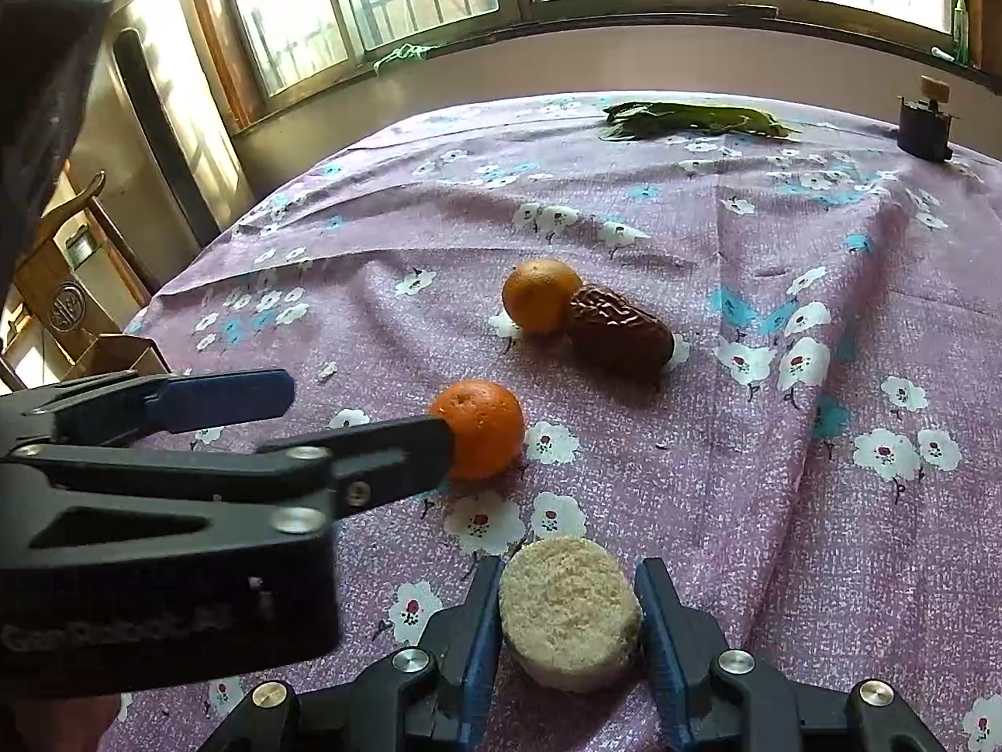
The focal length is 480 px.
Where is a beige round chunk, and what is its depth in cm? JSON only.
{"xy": [571, 616], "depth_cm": 9.6}
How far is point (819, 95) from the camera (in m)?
0.78
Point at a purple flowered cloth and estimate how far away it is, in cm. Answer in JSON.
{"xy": [907, 452], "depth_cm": 13.5}
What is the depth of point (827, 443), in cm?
14.3
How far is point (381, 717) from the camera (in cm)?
6.1
